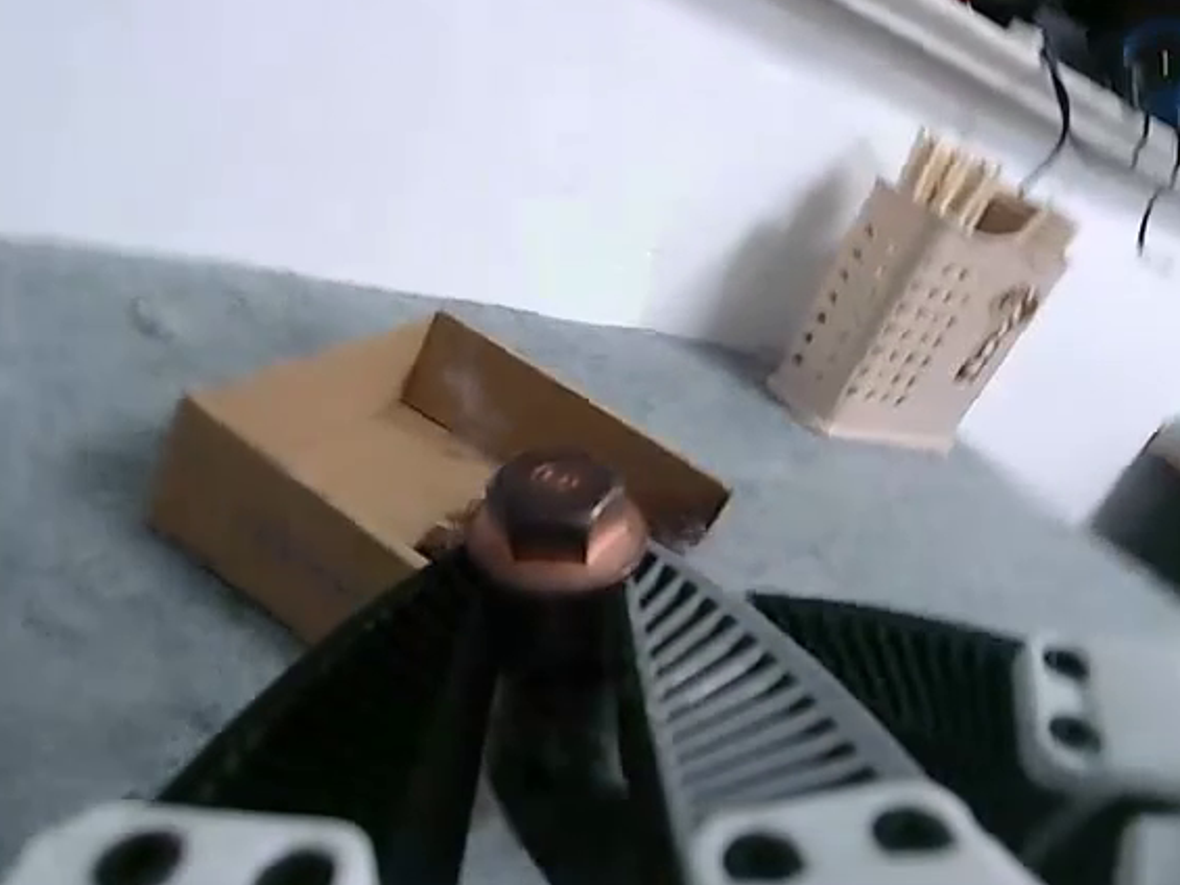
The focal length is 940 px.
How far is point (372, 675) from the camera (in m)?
0.10
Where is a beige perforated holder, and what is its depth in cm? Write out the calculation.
Location: (924, 316)
Opposite edges: (832, 434), (1000, 182)
Span in pixels = √((1000 - 832)² + (434 - 182)²) = 303 px
Real span ≈ 19.6 cm
Depth = focal length · real span / span in pixels = 940 · 19.6 / 303 = 60.8 cm
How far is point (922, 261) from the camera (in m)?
0.58
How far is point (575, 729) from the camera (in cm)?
11.8
